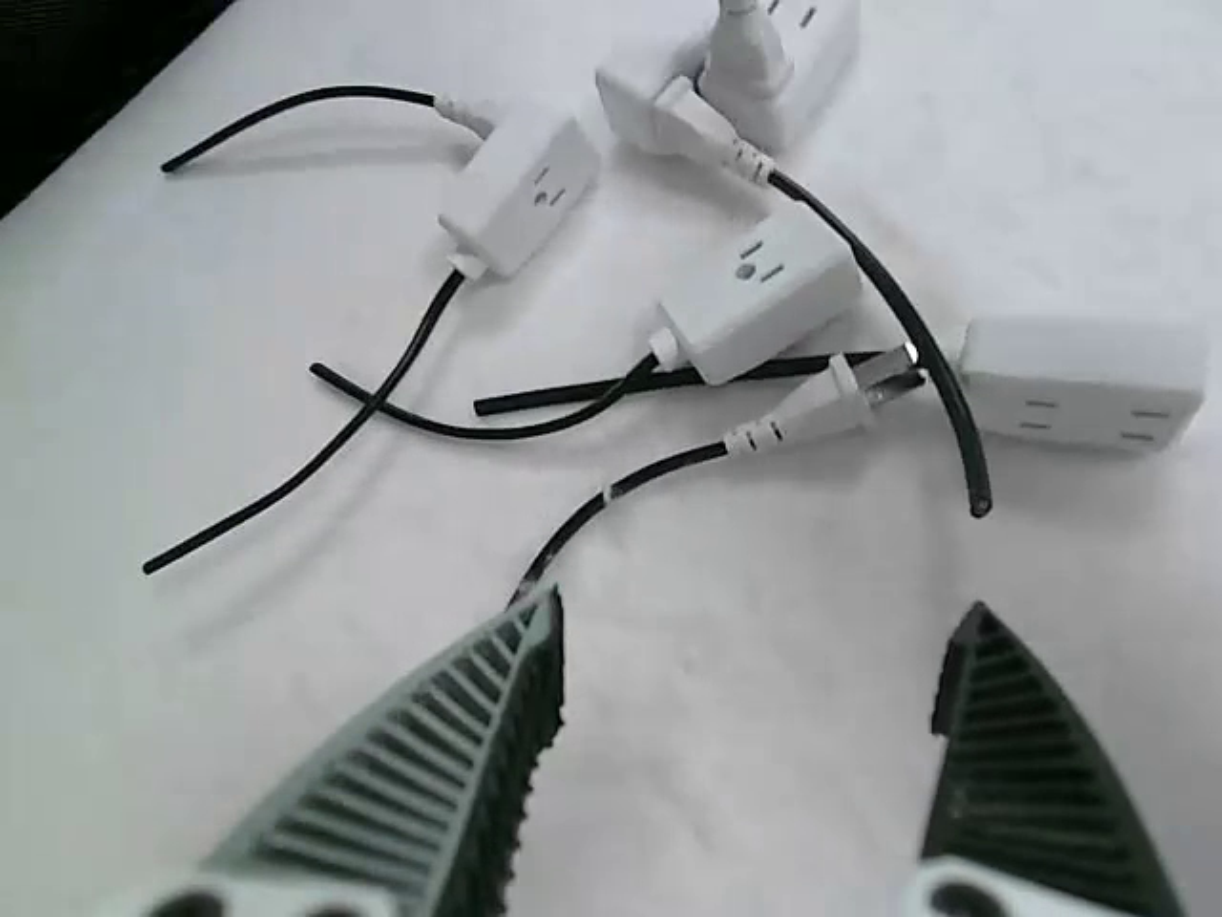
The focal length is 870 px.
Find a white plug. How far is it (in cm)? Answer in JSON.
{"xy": [1104, 383], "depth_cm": 17.6}
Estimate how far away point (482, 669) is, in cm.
11.0
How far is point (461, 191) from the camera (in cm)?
22.5
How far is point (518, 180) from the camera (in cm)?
22.2
